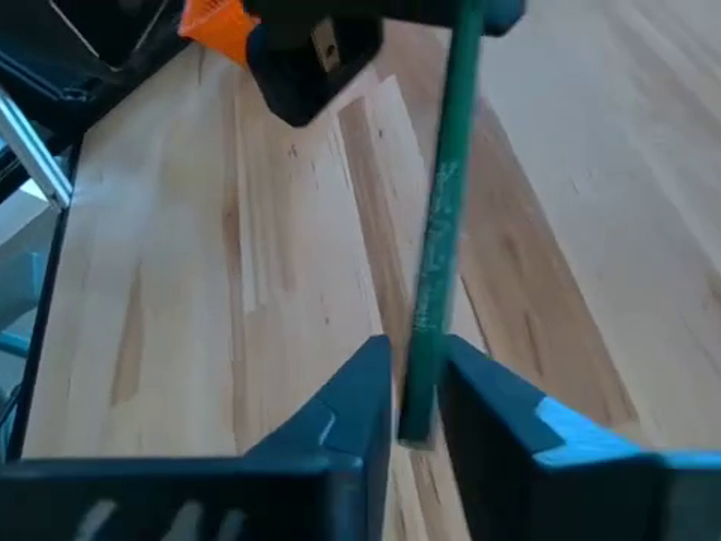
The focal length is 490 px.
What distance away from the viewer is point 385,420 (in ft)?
0.259

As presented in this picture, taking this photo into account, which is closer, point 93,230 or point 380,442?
point 380,442

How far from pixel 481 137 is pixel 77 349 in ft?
1.107

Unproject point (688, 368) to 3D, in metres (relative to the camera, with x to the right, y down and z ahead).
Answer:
(0.110, 0.033, 0.159)

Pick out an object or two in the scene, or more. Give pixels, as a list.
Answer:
- green pencil (442, 226)

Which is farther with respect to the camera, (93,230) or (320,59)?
(93,230)

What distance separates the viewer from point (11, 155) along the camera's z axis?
1.893 ft

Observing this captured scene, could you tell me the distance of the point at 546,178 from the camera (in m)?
0.216

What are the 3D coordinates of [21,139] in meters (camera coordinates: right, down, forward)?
(-0.335, -0.130, 0.486)

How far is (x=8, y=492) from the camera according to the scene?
1.42 inches

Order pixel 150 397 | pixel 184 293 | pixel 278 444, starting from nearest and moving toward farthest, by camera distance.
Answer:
pixel 278 444 → pixel 150 397 → pixel 184 293

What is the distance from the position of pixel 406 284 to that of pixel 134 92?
43.2 centimetres

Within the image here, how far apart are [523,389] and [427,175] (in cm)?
19.0

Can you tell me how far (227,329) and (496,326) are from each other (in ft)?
0.539

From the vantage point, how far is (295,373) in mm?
252

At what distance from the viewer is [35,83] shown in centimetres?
50.4

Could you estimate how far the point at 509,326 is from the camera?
19.9 cm

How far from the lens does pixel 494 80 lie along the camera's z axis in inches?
9.96
